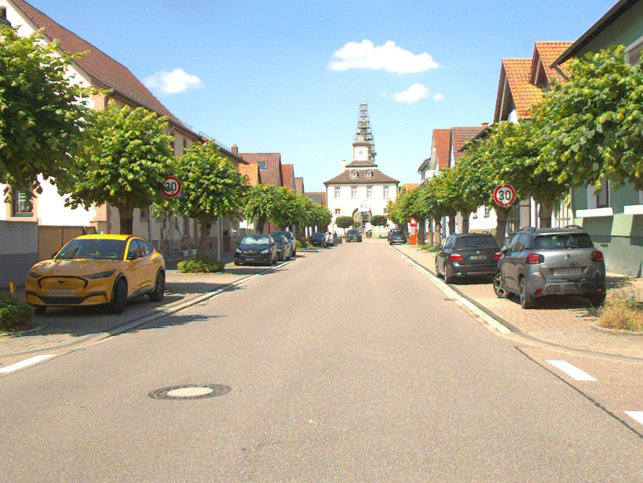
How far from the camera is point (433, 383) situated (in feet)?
25.8

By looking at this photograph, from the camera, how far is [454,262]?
902 inches

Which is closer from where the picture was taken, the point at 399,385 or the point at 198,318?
the point at 399,385

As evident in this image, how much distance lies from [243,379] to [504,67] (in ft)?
114

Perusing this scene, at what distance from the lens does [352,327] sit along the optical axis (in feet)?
42.6

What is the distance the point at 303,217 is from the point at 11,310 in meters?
56.1

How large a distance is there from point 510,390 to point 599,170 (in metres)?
5.77

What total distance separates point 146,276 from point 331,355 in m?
9.70

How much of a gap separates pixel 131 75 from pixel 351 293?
3002 centimetres

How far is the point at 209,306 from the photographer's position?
61.3ft

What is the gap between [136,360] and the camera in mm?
10086

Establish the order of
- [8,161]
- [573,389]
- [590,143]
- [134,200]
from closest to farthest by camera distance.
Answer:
[573,389] → [590,143] → [8,161] → [134,200]

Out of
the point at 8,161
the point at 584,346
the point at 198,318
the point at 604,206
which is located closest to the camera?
the point at 584,346

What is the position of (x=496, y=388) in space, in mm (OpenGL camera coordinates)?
(1747, -1400, -7616)

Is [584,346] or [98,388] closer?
[98,388]

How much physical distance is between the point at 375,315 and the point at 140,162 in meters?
9.12

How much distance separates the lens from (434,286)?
23081 mm

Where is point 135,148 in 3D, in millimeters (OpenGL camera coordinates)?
(-4912, 2349, -20805)

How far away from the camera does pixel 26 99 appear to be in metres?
12.9

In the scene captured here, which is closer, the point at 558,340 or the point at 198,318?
the point at 558,340

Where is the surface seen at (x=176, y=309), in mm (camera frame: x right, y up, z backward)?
(-3245, -1459, -17689)

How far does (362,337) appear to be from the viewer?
1155cm

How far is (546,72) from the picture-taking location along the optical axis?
34.4 metres
